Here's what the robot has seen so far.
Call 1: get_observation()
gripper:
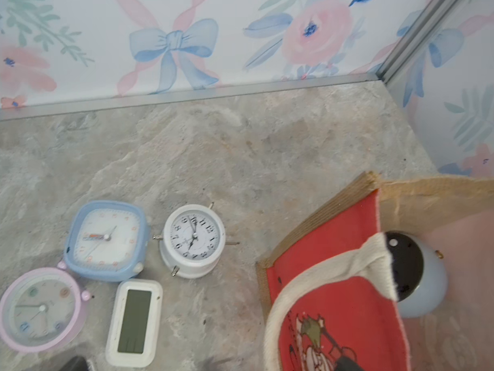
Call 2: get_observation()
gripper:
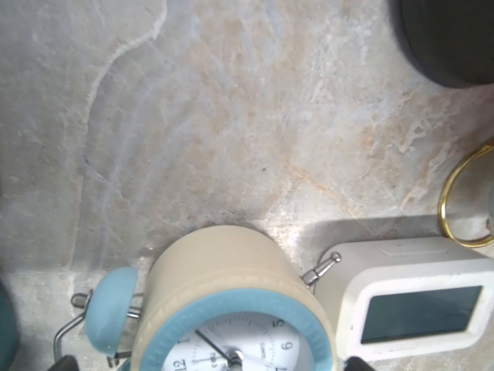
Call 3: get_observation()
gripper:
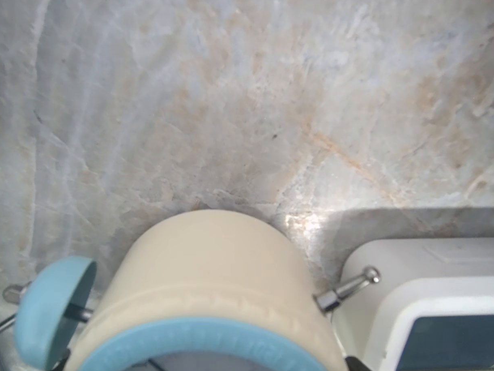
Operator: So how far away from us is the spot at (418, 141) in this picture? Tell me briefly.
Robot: Seen from the camera, the spot at (418, 141) lies at a depth of 113 mm.
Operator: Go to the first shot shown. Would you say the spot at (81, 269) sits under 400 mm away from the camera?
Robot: yes
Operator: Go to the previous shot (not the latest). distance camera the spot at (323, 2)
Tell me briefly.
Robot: The spot at (323, 2) sits 130 mm from the camera.
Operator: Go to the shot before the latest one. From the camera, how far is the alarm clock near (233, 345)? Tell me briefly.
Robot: The alarm clock near (233, 345) lies at roughly 105 mm from the camera.
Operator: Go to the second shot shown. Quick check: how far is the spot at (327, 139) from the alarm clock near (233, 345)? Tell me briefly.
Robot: The spot at (327, 139) and the alarm clock near (233, 345) sit about 100 mm from each other.
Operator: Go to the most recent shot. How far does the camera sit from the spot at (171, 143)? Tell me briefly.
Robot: The distance between the lens and the spot at (171, 143) is 98 mm.
